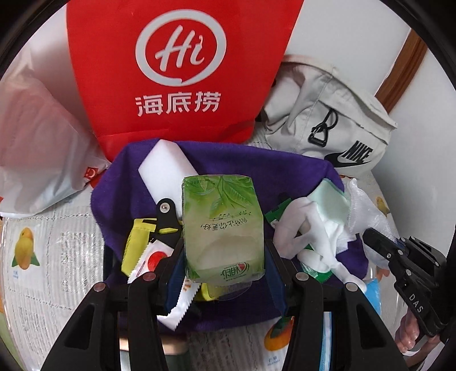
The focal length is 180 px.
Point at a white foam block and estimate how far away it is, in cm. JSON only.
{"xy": [165, 168], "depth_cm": 17.1}
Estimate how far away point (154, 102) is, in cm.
16.0
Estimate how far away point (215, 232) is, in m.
0.106
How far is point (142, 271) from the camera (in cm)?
13.5
